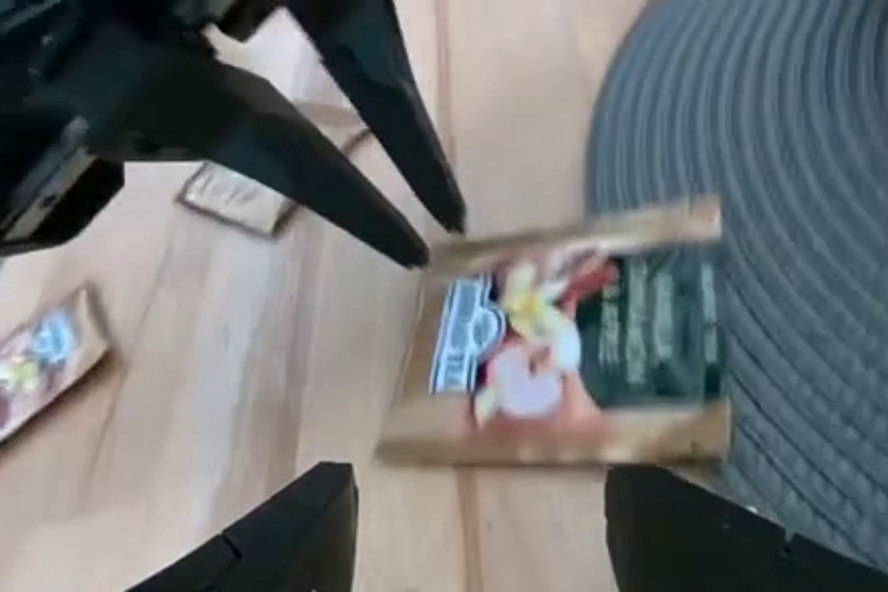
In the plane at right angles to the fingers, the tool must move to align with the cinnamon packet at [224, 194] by 8.8 centimetres left and 2.8 centimetres up.
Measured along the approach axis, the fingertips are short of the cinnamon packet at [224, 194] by 17.0 centimetres.
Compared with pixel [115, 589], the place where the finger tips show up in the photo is higher.
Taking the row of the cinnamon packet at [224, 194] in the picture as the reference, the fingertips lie below it.
